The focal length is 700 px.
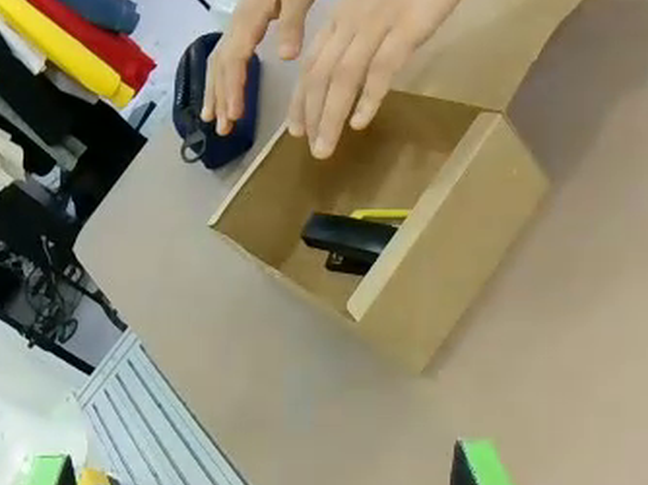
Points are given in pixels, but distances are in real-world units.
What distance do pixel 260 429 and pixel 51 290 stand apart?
9.437 feet

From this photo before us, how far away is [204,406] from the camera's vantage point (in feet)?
2.103

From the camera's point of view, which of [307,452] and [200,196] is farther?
[200,196]

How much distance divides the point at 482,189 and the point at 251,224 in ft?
0.824

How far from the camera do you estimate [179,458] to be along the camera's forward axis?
2.730 feet

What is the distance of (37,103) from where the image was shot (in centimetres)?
188.0

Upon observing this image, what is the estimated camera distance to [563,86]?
579 millimetres

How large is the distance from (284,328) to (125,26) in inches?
61.10

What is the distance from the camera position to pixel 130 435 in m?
0.919

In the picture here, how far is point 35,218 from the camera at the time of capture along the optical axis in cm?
288.0

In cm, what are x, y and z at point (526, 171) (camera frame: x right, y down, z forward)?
(15.2, -5.3, 51.0)

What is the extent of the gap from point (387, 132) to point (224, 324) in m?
0.248

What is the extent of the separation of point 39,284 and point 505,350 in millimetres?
3180

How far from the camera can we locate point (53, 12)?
1.803 m

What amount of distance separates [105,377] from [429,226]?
0.742 metres

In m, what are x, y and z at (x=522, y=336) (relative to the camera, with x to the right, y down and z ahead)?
(0.139, 0.064, 0.473)

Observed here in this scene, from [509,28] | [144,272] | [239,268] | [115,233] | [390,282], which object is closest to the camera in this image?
[390,282]

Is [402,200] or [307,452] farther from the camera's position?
[402,200]

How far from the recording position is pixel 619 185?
1.597ft

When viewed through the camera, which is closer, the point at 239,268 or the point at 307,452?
the point at 307,452

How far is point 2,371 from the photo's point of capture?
45.13 inches

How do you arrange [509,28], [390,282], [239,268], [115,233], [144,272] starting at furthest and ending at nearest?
1. [115,233]
2. [144,272]
3. [239,268]
4. [509,28]
5. [390,282]

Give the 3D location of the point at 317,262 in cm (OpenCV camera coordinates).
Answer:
(-0.6, 1.9, 65.8)
